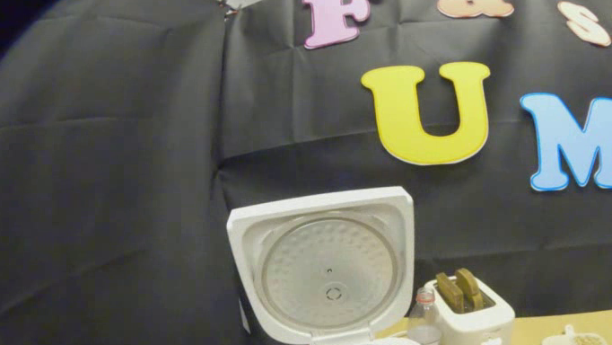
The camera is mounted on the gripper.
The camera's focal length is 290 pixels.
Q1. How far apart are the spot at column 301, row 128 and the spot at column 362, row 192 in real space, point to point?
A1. 55.1 cm

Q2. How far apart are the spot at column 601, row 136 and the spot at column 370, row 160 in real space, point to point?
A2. 68.9 cm

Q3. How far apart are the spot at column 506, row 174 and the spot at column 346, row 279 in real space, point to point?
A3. 53.7 cm

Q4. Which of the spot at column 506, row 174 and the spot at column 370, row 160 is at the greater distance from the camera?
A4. The spot at column 370, row 160

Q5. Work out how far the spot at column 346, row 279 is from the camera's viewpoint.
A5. 39.7 cm

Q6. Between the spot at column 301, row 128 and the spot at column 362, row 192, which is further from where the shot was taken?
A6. The spot at column 301, row 128

